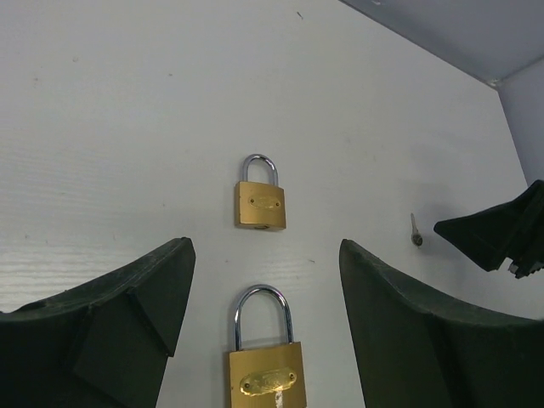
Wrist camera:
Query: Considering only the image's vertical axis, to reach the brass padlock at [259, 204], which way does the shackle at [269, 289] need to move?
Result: Up.
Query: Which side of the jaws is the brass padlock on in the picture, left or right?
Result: Left.
